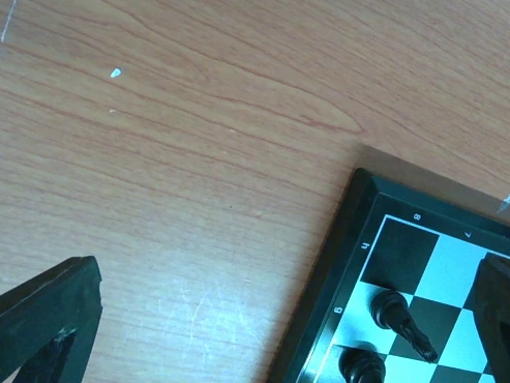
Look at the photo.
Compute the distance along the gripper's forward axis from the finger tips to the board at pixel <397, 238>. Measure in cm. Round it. 8 centimetres forward.
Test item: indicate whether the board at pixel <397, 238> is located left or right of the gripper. Right for the board at pixel <397, 238>.
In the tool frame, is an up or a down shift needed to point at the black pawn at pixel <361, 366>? The gripper should go down.
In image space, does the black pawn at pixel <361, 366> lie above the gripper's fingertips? No.
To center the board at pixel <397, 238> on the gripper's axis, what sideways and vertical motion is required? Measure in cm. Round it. Shift 5 centimetres to the right and 5 centimetres down.
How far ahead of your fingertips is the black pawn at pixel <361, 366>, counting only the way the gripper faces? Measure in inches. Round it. 2 inches forward.
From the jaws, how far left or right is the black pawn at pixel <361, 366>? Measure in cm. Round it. It's 3 centimetres to the right.
